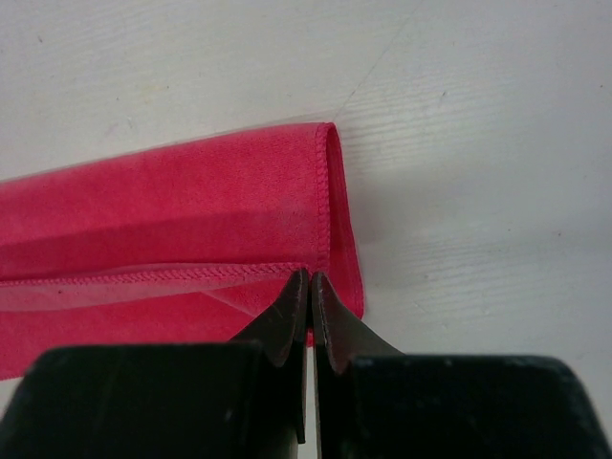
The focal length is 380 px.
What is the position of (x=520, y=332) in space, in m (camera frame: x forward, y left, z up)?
(0.213, -0.118, -0.055)

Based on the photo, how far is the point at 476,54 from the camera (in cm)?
19.4

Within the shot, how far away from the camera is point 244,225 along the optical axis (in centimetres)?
22.1

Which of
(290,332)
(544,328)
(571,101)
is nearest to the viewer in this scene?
(290,332)

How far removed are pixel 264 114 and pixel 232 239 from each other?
0.249 ft

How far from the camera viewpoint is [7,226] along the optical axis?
0.256 meters

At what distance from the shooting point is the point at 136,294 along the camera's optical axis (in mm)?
249

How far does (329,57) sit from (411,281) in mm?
135

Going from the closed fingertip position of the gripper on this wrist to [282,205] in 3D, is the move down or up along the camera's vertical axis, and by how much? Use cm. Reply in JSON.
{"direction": "up", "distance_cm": 3.5}

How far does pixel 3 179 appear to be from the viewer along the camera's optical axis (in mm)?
258

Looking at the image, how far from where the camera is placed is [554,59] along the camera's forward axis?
188 millimetres

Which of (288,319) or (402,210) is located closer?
(288,319)

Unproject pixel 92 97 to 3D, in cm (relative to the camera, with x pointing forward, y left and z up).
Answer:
(23.6, 14.0, 8.8)

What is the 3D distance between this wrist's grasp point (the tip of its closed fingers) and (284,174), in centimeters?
8.0

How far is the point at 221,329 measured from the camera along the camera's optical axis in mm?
244

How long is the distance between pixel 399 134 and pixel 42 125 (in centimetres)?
23.0

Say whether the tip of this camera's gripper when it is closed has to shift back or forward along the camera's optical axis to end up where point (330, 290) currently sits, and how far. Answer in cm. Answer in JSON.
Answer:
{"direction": "back", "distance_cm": 2.9}

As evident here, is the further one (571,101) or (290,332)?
(571,101)

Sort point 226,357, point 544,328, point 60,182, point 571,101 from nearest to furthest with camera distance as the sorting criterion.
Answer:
1. point 226,357
2. point 571,101
3. point 544,328
4. point 60,182

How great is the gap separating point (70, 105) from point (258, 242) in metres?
0.154

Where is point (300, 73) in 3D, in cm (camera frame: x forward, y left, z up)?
(21.1, 0.7, 9.1)

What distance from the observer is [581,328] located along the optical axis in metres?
0.207

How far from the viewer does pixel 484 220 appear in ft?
0.678

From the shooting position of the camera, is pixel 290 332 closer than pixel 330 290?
Yes

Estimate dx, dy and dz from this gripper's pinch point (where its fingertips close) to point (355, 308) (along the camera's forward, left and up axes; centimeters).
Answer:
(7.3, -2.6, -2.5)

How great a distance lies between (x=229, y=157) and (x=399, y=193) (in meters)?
0.099

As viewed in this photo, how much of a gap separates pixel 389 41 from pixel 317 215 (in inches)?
3.97
